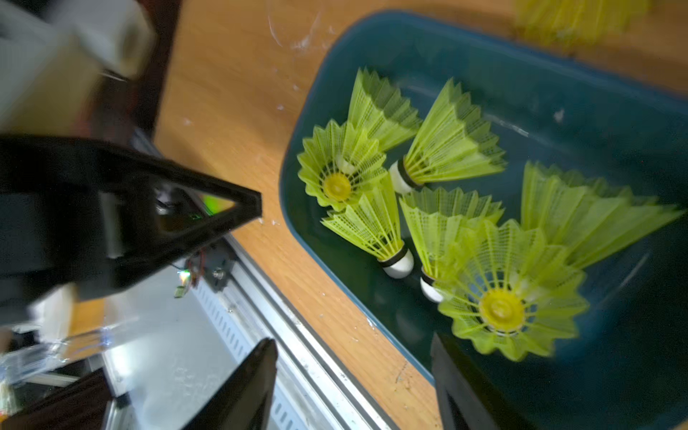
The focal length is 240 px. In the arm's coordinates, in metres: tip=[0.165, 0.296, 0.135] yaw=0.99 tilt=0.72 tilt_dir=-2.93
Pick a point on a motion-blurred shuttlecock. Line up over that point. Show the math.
Motion-blurred shuttlecock: pixel (512, 302)
Going straight down, the gripper lands at: (421, 286)
Error right in the picture ≈ 0.059 m
Error up in the picture ≈ 0.000 m
Picture right, in the arm's axes = (cos(yaw), sin(yaw)) = (cos(0.99), sin(0.99)) = (0.549, 0.836)
Picture up, in the arm's axes = (-sin(yaw), cos(yaw)) = (-0.836, 0.549)
Move = error right · picture right + error up · picture up = 0.059 · (0.549, 0.836) + 0.000 · (-0.836, 0.549) = (0.032, 0.049) m
Target = tip + move = (0.165, 0.296) + (0.032, 0.049) = (0.197, 0.345) m
Length of the move = √(0.032² + 0.049²) = 0.059 m
Lined up before moving (within 0.02 m)? 0.059 ≥ 0.02, so no
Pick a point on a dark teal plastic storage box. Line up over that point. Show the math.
Dark teal plastic storage box: pixel (579, 118)
Going straight down, the gripper lands at: (421, 286)
Error right in the picture ≈ 0.088 m
Error up in the picture ≈ 0.099 m
Picture right, in the arm's axes = (cos(yaw), sin(yaw)) = (cos(0.99), sin(0.99)) = (0.549, 0.836)
Picture up, in the arm's axes = (-sin(yaw), cos(yaw)) = (-0.836, 0.549)
Move = error right · picture right + error up · picture up = 0.088 · (0.549, 0.836) + 0.099 · (-0.836, 0.549) = (-0.034, 0.128) m
Target = tip + move = (0.165, 0.296) + (-0.034, 0.128) = (0.131, 0.424) m
Length of the move = √((-0.034)² + 0.128²) = 0.132 m
Lined up before moving (within 0.02 m)? 0.132 ≥ 0.02, so no
